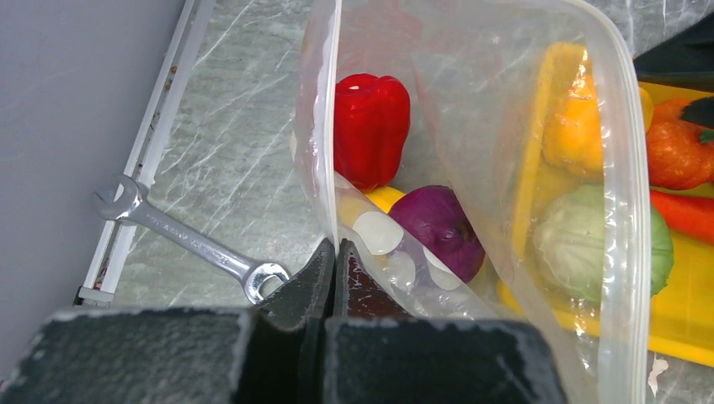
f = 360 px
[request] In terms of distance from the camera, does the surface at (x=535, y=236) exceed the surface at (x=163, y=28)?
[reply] No.
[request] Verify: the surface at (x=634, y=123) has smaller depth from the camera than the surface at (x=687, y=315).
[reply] Yes.
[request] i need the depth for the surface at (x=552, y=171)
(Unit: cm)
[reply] The camera is separated from the surface at (x=552, y=171) by 31.3 centimeters.
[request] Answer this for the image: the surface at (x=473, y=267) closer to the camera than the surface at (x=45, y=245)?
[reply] Yes.
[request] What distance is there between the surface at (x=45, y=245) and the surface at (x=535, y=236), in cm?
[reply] The real-world distance between the surface at (x=45, y=245) and the surface at (x=535, y=236) is approximately 43.8 centimeters.
